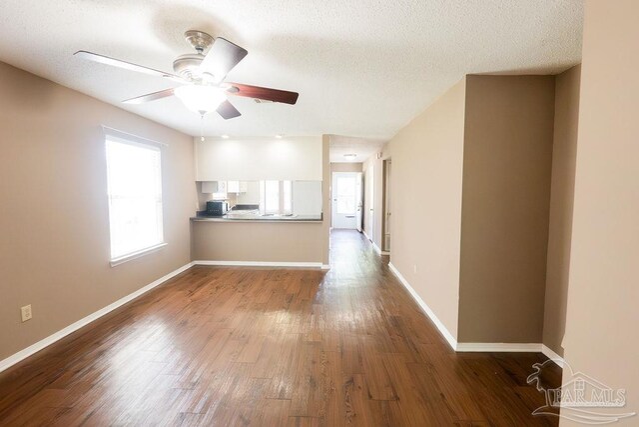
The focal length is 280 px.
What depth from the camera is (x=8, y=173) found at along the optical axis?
2.23m

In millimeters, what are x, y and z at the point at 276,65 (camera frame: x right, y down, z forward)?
(-346, -1176, 2207)

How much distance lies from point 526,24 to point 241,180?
4596mm

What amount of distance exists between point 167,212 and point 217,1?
3.65 meters

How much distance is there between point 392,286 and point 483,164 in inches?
93.9

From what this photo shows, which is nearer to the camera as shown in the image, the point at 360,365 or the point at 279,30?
the point at 279,30

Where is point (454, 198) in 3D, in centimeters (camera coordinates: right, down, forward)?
(124, -14, 255)

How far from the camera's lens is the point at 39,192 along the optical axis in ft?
8.09

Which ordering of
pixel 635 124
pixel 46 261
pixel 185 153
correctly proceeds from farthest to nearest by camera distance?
pixel 185 153 → pixel 46 261 → pixel 635 124

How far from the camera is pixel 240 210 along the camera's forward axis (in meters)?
5.80

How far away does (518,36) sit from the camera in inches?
69.9

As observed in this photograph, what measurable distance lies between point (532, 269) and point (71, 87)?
465 centimetres

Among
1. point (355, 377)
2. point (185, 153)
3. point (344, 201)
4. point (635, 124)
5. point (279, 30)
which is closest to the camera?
point (635, 124)

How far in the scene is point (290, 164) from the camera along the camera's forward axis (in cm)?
520

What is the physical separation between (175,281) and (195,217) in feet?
4.25

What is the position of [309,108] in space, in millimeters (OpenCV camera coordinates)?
(-127, -1267, 3354)

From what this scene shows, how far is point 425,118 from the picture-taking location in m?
3.32

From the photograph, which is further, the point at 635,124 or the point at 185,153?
the point at 185,153

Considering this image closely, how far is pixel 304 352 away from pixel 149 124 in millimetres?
3693

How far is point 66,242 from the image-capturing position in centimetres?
272

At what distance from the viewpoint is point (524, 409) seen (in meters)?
1.84

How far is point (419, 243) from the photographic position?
3551 mm

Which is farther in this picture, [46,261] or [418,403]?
[46,261]
